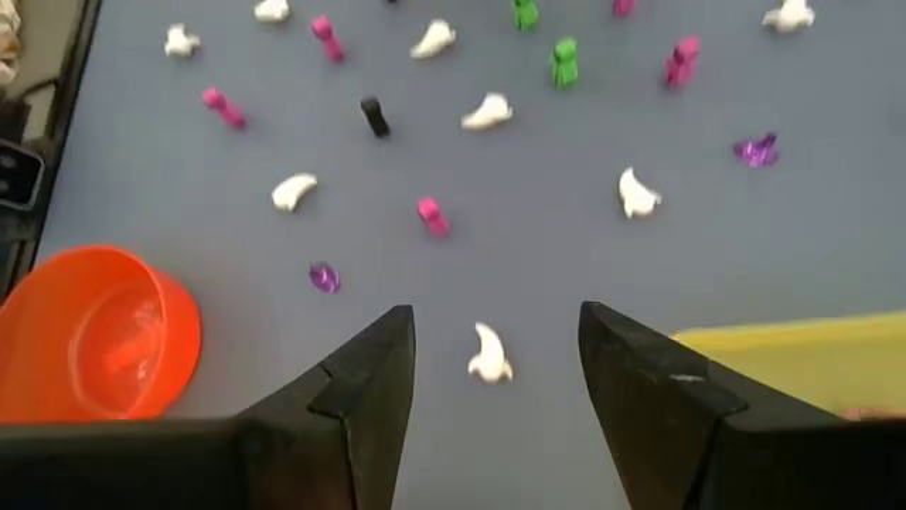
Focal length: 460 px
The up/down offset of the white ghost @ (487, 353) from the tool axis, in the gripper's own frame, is 4 inches down.
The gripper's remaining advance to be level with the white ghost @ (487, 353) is 5 inches.
